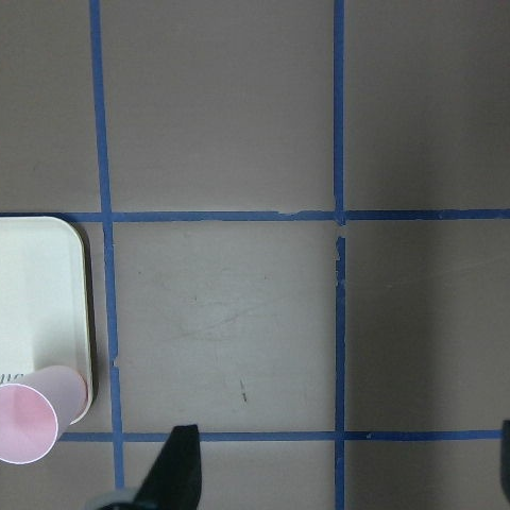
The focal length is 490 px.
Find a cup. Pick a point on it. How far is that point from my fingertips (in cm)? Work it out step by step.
Where the fingertips would meet: pixel (348, 433), depth ≈ 16.0 cm
Cup: pixel (22, 417), depth ≈ 47.7 cm
Ahead = object depth − fingertip depth = 47.7 − 16.0 = 31.7 cm
Right of the fingertips ≈ -29.1 cm
Down from the fingertips ≈ 9.8 cm
Distance = √(ahead² + right² + down²) = √(31.7² + (-29.1)² + 9.8²) = 44.1 cm
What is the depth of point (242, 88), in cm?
49.4
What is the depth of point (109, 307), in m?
0.52
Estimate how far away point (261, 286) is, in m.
0.52
